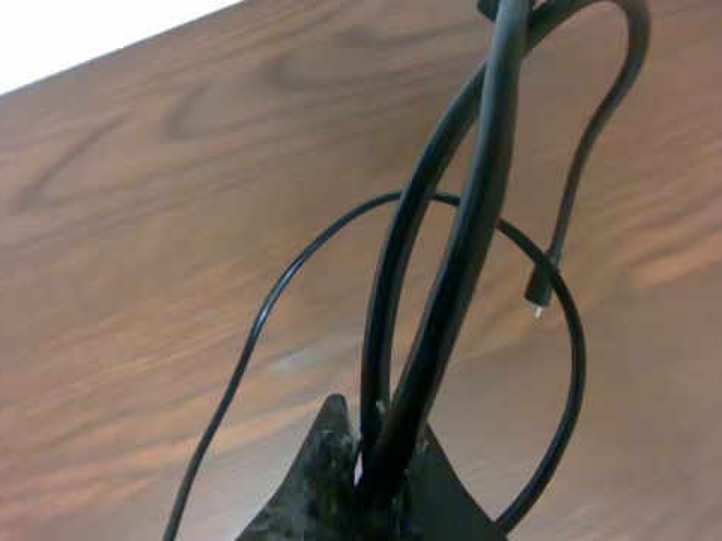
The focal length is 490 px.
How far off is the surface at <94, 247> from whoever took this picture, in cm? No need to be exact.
About 39 cm.
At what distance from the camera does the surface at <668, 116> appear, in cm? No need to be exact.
38 cm or so.
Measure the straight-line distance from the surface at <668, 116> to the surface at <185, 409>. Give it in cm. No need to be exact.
I'd say 43 cm.
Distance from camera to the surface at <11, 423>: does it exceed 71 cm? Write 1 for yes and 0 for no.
0
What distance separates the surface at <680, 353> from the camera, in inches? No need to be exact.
14 in.
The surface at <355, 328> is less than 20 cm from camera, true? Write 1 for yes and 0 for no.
0
